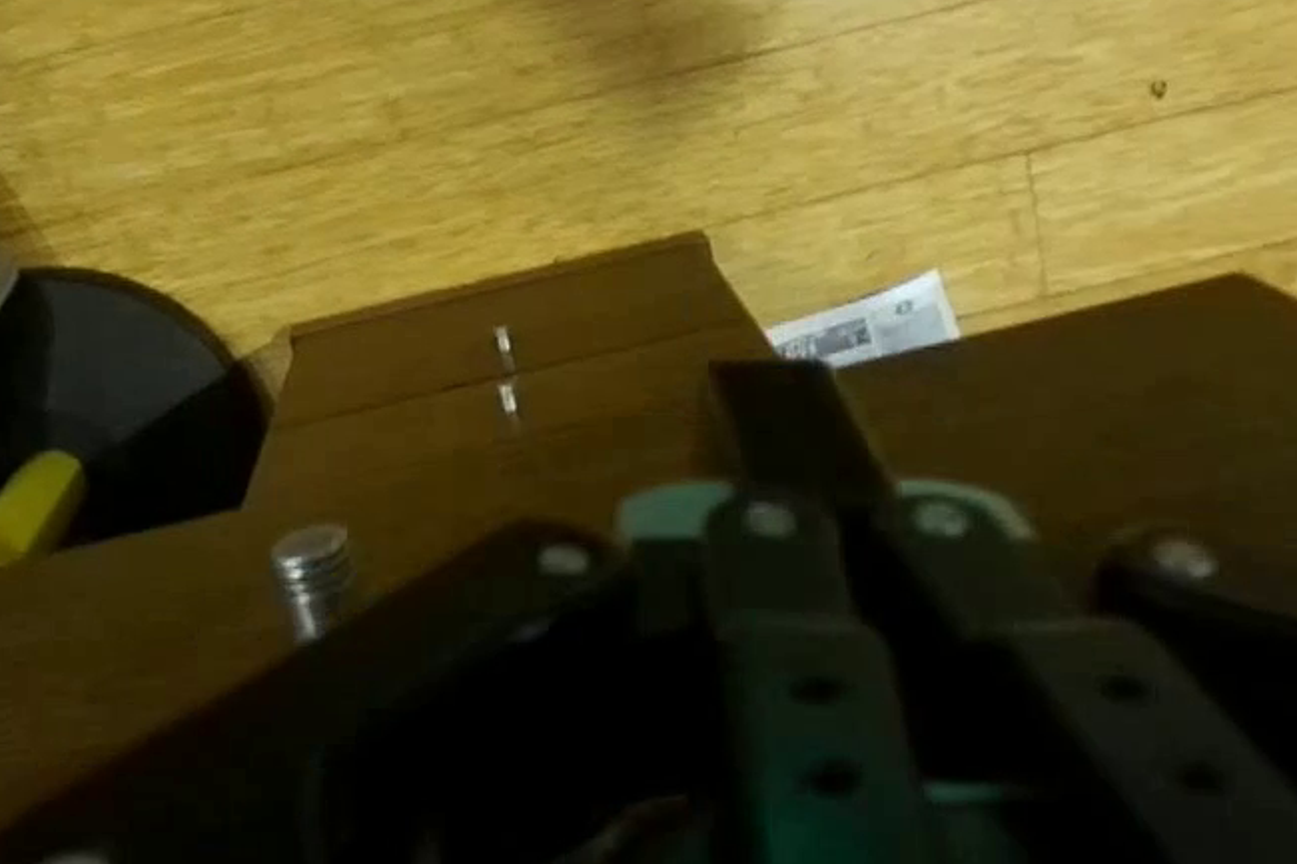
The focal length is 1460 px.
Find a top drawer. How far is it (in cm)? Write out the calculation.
Location: (631, 298)
Opposite edges: (288, 374), (720, 278)
Size in the image = √((720 − 288)² + (374 − 278)²) = 443 px
Real size ≈ 34.6 cm
Depth = focal length × real size ÷ size in the image = 1460 × 34.6 ÷ 443 = 114.0 cm
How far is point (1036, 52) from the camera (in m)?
1.243
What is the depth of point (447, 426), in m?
0.966
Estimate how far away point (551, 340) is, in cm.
108.4
